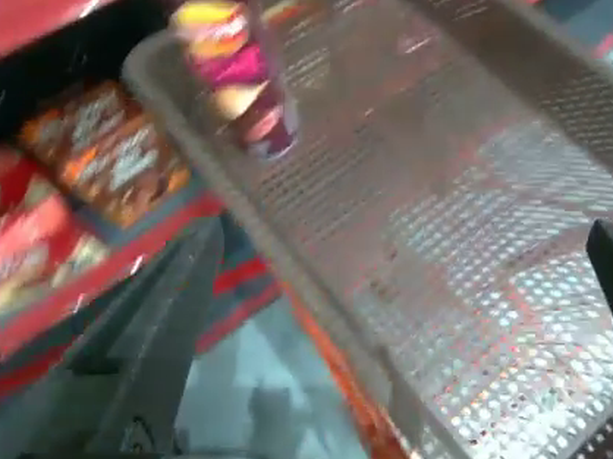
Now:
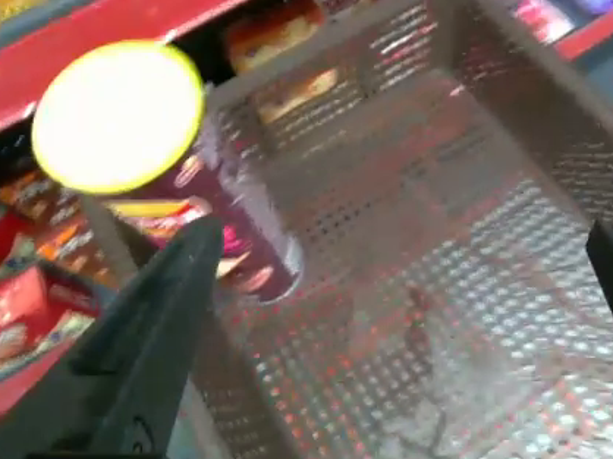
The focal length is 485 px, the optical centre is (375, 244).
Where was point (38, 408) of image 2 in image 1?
on the gripper
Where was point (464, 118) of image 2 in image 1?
[413, 36]
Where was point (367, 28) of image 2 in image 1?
out of view
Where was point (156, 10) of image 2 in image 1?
out of view
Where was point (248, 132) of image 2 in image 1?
hidden
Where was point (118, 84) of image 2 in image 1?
out of view
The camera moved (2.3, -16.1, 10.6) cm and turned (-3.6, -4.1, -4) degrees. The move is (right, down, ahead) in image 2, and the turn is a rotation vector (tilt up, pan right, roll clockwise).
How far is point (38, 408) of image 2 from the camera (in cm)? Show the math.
In image 1: it moves with the camera, so can't triangulate
Depth ~ 6.9 cm
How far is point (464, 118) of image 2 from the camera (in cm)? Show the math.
In image 1: (413, 36)
Lens distortion: small
Corrected for the turn = (413, 36) rotated by (3.6, 4.1, 4) degrees = (466, 1)
Disparity in y = 1 - 118 = -117 px
Pixels from centre = 1 - 244 = -243 px
Depth = (focal length * move down - pixels from centre * move ahead) / disparity = (485 * (-16.1) - (-243) * 10.6) / (-117) = (-7808.5 - (-2575.8)) / (-117) = -5232.7 / (-117) = 44.7 cm
